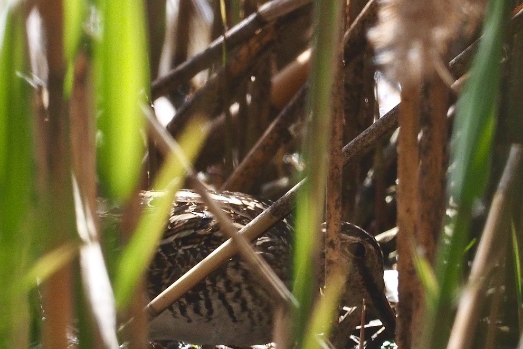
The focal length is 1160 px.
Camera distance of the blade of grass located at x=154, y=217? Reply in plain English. I'd say 60.9cm.
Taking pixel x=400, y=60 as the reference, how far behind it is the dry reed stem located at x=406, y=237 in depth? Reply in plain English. 13.5cm, approximately.
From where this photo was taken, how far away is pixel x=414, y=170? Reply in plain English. It's roughly 69.9cm from the lens.
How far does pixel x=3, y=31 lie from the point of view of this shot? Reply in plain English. Roughly 57.5cm.
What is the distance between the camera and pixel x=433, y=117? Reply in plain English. I'd estimate 69.6cm.
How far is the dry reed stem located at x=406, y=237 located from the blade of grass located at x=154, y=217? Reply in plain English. approx 19.9cm
